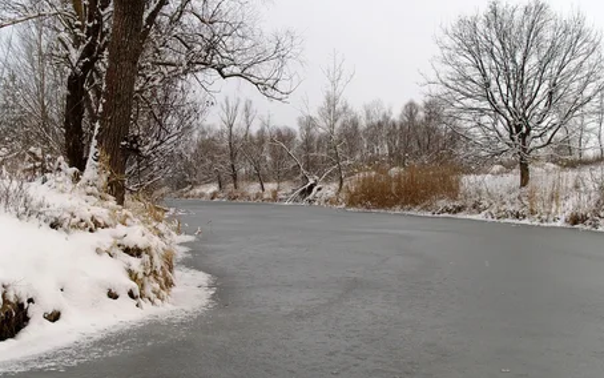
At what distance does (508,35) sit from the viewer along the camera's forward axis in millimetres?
25638

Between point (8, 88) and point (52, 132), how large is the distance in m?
1.53

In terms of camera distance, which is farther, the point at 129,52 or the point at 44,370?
the point at 129,52

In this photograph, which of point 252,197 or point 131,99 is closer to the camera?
point 131,99

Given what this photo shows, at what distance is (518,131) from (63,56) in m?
21.5

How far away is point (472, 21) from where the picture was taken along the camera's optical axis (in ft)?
88.7

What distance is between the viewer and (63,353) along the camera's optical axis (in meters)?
4.47

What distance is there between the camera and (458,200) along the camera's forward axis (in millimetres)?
24843

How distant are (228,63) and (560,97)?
766 inches

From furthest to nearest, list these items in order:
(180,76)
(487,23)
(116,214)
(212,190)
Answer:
(212,190), (487,23), (180,76), (116,214)

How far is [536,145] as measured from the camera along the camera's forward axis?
25177mm

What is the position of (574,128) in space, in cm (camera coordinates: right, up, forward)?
(1318, 293, 2550)

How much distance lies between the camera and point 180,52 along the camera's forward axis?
456 inches

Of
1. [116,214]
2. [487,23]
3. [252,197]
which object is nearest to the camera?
[116,214]

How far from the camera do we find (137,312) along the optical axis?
5.71 metres

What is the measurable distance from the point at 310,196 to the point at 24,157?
27728mm

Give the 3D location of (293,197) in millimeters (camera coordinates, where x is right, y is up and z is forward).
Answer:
(-633, -643, 39748)

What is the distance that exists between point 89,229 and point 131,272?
707 millimetres

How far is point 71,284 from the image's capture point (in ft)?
17.6

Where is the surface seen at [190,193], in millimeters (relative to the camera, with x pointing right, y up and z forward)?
(-11866, -495, 57289)

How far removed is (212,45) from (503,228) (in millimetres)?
11875

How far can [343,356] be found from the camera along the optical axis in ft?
14.9

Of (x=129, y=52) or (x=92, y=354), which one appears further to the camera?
(x=129, y=52)
